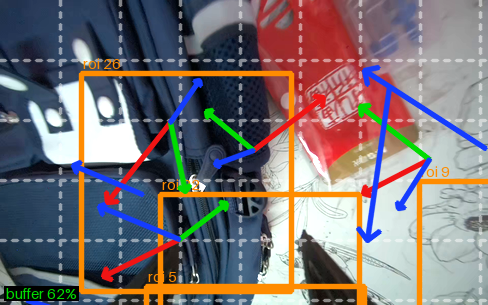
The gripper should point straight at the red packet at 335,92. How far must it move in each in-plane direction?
3.0 inches to the right; 2.5 inches up.
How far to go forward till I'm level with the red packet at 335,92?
3.0 inches.
